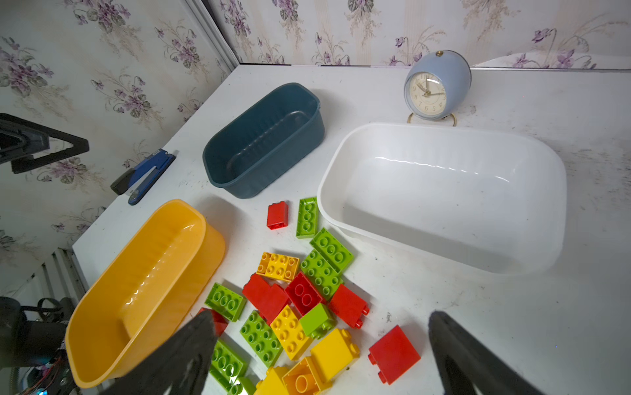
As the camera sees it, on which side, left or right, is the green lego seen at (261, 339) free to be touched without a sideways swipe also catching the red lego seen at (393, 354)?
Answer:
Left.
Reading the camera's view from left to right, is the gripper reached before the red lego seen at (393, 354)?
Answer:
Yes.
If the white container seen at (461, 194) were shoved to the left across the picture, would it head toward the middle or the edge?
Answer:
The middle.
